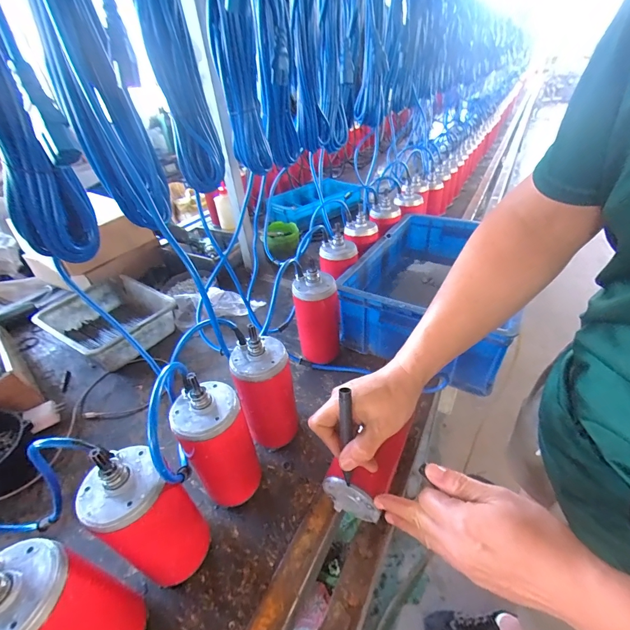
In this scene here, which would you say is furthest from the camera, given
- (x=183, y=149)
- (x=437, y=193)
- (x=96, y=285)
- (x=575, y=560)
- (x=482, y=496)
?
(x=437, y=193)

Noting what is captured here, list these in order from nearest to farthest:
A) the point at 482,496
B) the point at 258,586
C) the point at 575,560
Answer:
the point at 575,560, the point at 482,496, the point at 258,586

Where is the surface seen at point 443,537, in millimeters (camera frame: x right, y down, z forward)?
(117, 204, 293)

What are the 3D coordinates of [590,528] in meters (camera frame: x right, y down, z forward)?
(0.299, 0.231, 0.346)

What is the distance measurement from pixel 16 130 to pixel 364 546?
535mm

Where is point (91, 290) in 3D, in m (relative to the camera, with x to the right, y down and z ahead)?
(-0.543, -0.059, 0.775)

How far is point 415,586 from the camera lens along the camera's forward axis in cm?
93.2

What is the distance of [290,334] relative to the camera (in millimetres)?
695

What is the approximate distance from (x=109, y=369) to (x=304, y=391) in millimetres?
398

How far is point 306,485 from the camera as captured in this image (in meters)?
0.444

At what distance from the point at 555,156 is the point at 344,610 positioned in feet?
1.646

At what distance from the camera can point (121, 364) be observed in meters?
0.649

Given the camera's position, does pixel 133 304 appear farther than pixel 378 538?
Yes

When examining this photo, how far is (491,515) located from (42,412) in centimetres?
67.8

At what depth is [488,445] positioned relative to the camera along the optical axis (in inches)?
46.61

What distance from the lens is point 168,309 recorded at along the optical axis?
2.299 feet

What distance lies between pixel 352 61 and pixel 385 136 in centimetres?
40.5

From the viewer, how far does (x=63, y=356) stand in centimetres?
69.5

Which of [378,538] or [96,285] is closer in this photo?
[378,538]

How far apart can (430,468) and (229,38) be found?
0.600 metres

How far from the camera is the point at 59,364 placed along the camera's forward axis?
0.676m

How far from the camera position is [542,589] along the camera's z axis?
0.790ft
